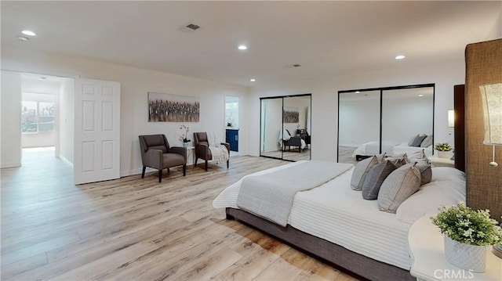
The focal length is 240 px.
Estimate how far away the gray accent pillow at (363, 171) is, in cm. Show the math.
Edge pixels: (375, 155), (353, 190)
Real size ≈ 41.4 cm
Size in the image = sqrt((375 - 353)^2 + (190 - 155)^2) = 41 px
Depth = focal length * real size / size in the image = 240 * 41.4 / 41 = 242.3 cm
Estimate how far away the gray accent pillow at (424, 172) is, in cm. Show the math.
Edge pixels: (422, 161), (428, 183)
Real size ≈ 20.5 cm
Size in the image = sqrt((428 - 422)^2 + (183 - 161)^2) = 23 px
Depth = focal length * real size / size in the image = 240 * 20.5 / 23 = 213.9 cm
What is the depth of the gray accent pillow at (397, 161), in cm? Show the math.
Edge pixels: (386, 159), (407, 155)
Real size ≈ 20.9 cm
Size in the image = sqrt((407 - 386)^2 + (159 - 155)^2) = 21 px
Depth = focal length * real size / size in the image = 240 * 20.9 / 21 = 238.9 cm
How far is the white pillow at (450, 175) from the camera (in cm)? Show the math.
Edge pixels: (432, 174), (465, 174)
Real size ≈ 32.2 cm
Size in the image = 465 - 432 = 33 px
Depth = focal length * real size / size in the image = 240 * 32.2 / 33 = 234.2 cm
